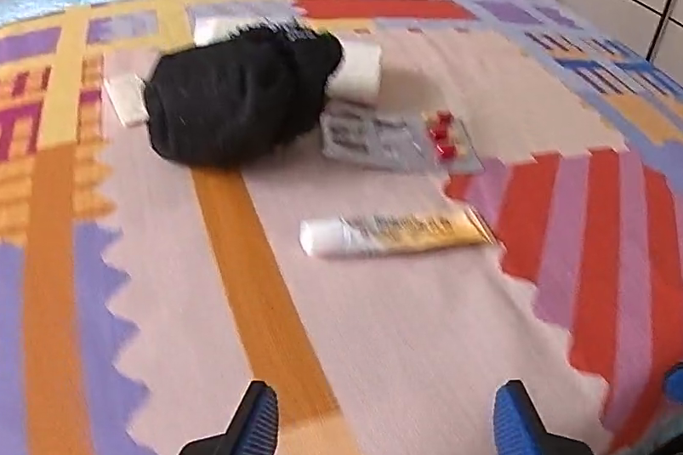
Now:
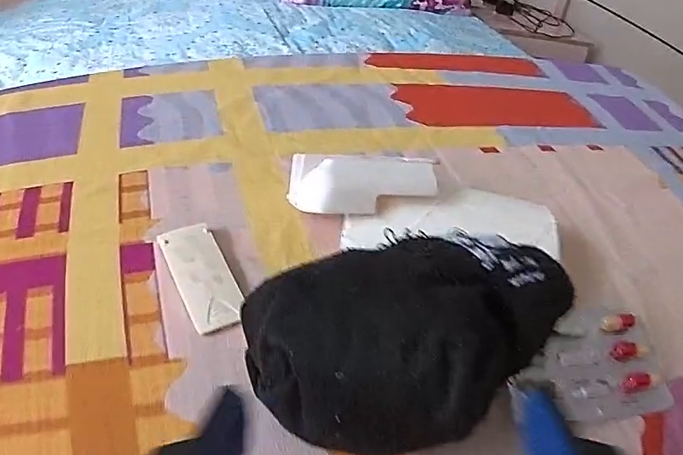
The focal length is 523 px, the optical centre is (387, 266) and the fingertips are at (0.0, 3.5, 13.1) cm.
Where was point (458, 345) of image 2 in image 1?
[250, 68]
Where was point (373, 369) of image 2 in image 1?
[202, 87]
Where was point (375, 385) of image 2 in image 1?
[203, 97]
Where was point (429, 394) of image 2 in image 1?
[233, 96]
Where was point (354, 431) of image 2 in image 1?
[194, 133]
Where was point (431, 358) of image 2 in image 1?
[234, 75]
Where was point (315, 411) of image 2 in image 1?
[173, 125]
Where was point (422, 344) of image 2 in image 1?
[229, 67]
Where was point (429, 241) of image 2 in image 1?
[253, 29]
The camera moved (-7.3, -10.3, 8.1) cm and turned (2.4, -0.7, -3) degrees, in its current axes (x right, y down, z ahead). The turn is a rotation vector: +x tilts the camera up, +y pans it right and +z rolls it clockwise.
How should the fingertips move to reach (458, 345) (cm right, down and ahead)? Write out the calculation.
Same point in image 1: (250, 68)
Lens distortion: too large to triangulate
Estimated depth ~ 13.9 cm
Right of the camera = (x - centre x) * depth / focal length = (458 - 387) * 13.9 / 523 = 1.9 cm
Down from the camera = (y - centre y) * depth / focal length = (345 - 266) * 13.9 / 523 = 2.1 cm
From the fingertips = (right, down, depth) - fingertips = (1.9, 2.1, 13.9) - (0.0, 3.5, 13.1) = (1.9, -1.4, 0.8) cm
Between the fingers? maybe
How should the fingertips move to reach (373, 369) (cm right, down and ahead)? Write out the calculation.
Same point in image 1: (202, 87)
Lens distortion: too large to triangulate
Estimated depth ~ 13.8 cm
Right of the camera = (x - centre x) * depth / focal length = (373 - 387) * 13.8 / 523 = -0.4 cm
Down from the camera = (y - centre y) * depth / focal length = (369 - 266) * 13.8 / 523 = 2.7 cm
From the fingertips = (right, down, depth) - fingertips = (-0.4, 2.7, 13.8) - (0.0, 3.5, 13.1) = (-0.4, -0.8, 0.7) cm
Between the fingers? maybe
